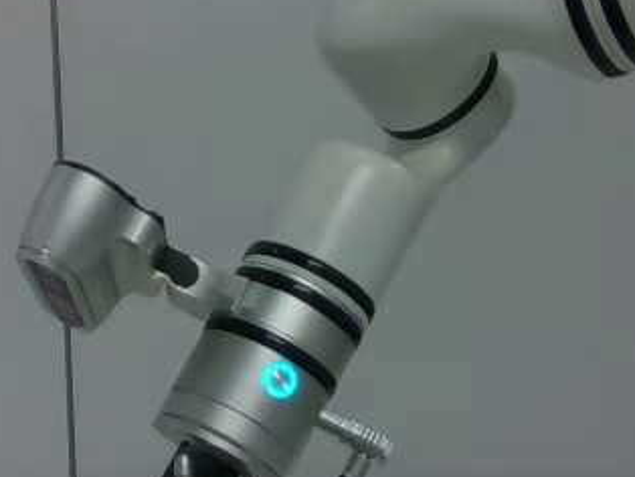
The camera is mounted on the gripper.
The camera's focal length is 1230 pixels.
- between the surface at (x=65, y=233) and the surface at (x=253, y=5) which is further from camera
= surface at (x=253, y=5)
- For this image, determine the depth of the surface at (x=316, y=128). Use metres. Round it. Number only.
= 0.79
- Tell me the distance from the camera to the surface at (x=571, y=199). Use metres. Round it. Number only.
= 0.79
